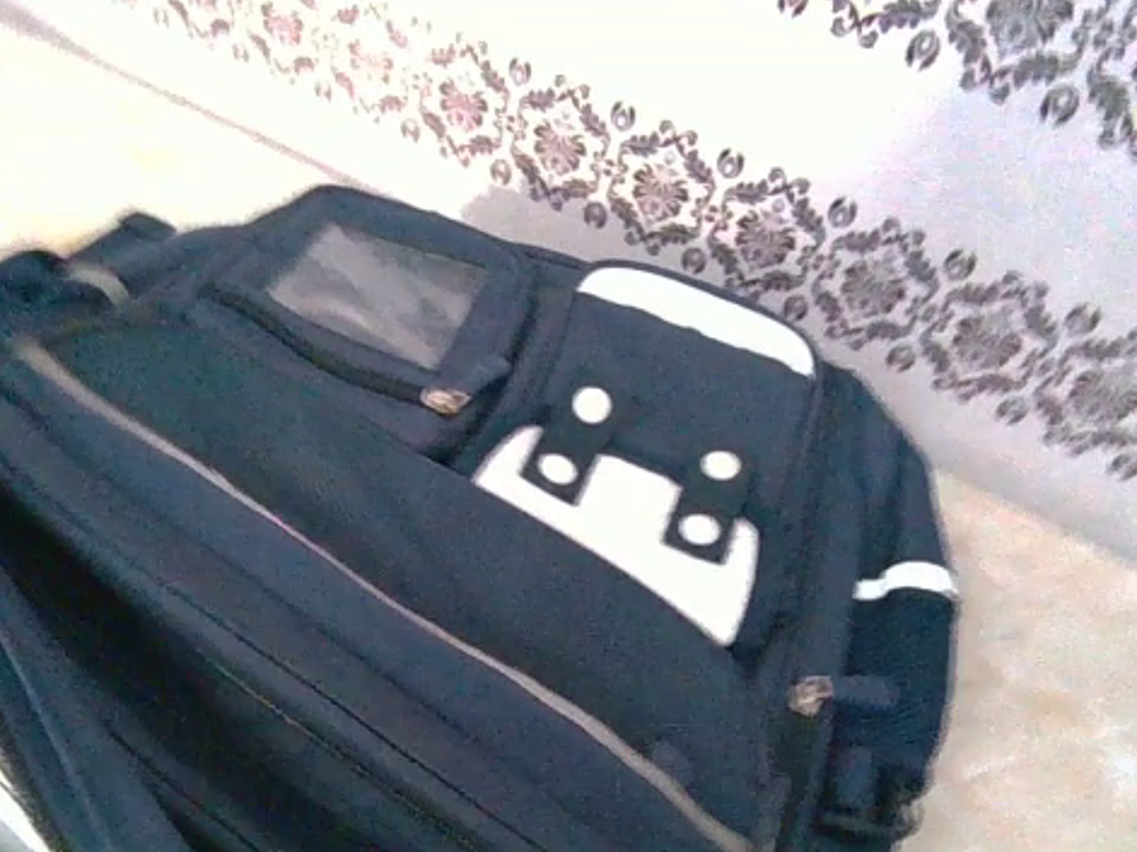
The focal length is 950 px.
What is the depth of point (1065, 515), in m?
0.492
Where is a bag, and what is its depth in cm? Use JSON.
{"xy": [430, 556], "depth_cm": 33.0}
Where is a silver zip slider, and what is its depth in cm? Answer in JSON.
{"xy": [812, 693], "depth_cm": 33.4}
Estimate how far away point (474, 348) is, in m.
0.409
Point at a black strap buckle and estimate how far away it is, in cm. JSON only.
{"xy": [870, 797], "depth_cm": 32.6}
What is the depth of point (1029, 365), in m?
0.455
